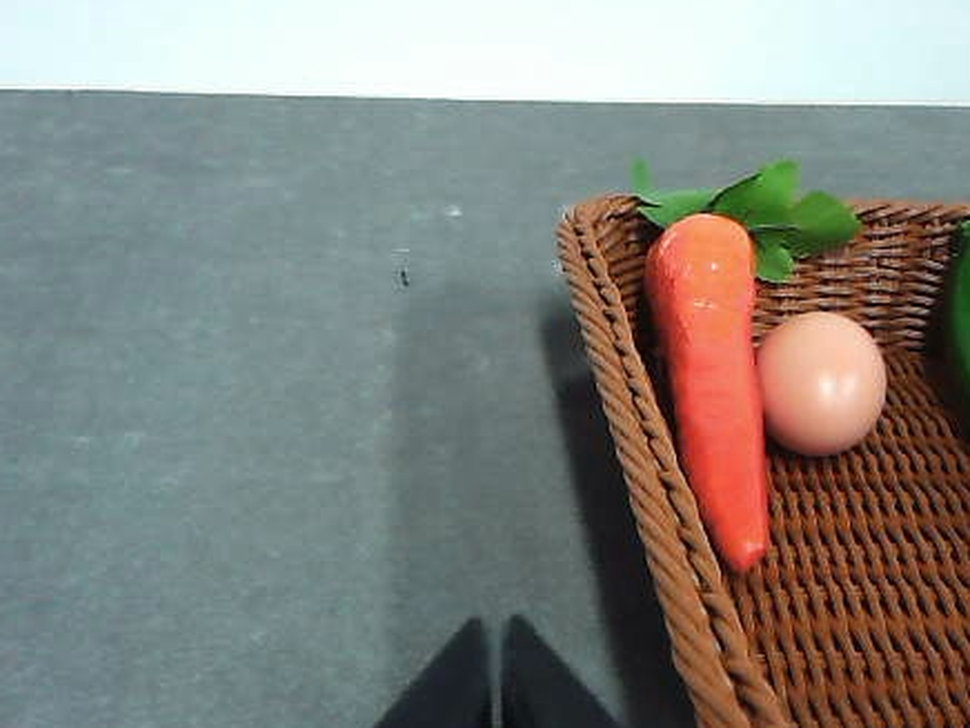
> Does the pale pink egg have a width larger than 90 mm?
No.
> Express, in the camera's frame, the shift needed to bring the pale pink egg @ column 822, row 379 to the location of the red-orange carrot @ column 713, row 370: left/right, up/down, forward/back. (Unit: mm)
Left by 35 mm, up by 3 mm, back by 1 mm.
